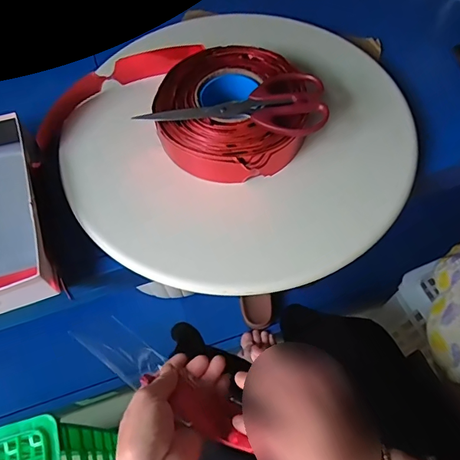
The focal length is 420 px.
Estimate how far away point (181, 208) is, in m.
0.468
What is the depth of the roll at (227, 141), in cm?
48.2
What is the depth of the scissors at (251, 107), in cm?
45.3
